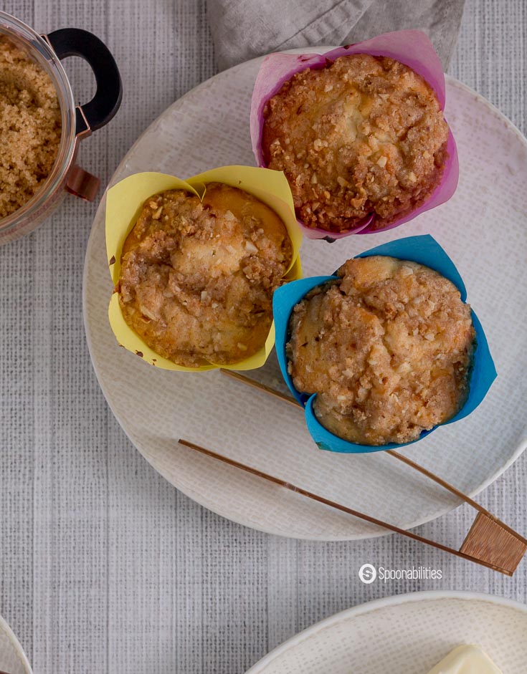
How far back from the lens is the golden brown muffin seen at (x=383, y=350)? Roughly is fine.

~409 millimetres.

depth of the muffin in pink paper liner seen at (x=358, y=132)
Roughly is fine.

~423 millimetres.

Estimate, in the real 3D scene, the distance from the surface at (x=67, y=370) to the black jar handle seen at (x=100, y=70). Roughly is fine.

~146 millimetres.

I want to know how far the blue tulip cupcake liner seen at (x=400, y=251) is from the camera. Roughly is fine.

~427 millimetres.

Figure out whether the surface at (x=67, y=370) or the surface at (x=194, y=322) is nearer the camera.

The surface at (x=194, y=322).

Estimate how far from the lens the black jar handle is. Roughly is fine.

~435 millimetres.

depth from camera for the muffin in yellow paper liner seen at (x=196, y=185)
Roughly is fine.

~436 millimetres.

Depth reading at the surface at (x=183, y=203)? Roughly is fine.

~424 millimetres.

